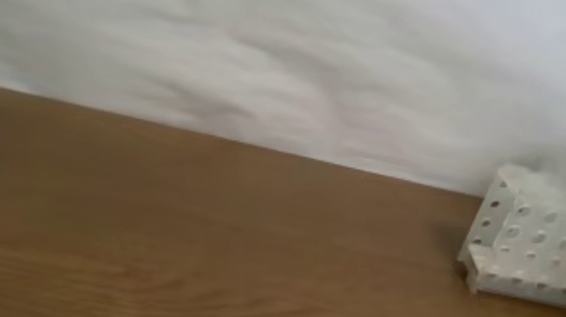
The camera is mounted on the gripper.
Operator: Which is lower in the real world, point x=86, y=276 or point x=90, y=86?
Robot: point x=86, y=276
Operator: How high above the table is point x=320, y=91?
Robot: about 7.6 cm
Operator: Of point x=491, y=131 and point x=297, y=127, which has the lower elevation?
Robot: point x=297, y=127
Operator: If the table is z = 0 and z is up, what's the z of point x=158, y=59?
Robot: about 7.1 cm
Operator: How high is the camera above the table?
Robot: about 25.7 cm
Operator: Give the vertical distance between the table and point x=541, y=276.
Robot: about 2.4 cm
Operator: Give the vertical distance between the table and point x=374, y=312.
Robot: about 0.0 cm
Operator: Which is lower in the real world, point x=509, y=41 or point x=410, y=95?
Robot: point x=410, y=95
